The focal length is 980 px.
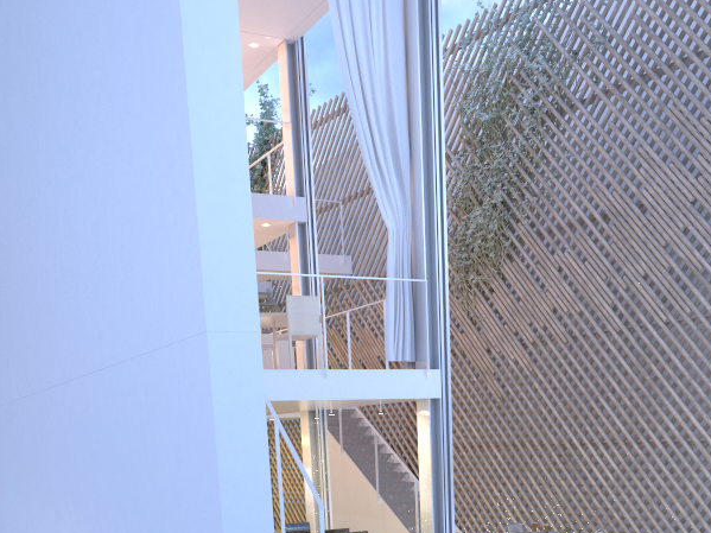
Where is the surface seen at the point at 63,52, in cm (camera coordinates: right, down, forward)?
(-132, -88, 531)

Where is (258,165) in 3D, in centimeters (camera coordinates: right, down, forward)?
(-103, -97, 1186)

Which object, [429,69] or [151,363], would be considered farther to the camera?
[429,69]

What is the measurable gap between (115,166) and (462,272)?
4.60m

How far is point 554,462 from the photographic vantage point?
764 centimetres

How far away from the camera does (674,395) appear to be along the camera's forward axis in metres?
6.65

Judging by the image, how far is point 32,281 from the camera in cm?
661

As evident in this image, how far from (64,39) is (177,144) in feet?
5.81

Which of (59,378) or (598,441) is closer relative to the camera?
(59,378)

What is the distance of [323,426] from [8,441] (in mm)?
2693

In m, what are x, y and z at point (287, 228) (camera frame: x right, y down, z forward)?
(-0.50, -0.24, 8.10)

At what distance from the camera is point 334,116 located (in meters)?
10.7

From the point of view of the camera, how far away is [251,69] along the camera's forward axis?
8.60m

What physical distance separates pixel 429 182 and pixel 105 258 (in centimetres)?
217

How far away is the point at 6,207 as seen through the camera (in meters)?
7.30

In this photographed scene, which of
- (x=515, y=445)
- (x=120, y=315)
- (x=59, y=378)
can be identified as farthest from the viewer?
(x=515, y=445)

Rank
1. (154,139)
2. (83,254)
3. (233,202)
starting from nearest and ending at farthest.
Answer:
(233,202)
(154,139)
(83,254)

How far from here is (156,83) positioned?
394cm

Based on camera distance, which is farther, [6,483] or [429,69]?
[6,483]

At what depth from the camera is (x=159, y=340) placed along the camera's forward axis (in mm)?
4049

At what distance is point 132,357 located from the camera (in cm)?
445

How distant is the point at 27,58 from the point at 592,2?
381cm

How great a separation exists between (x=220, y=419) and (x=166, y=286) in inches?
25.7
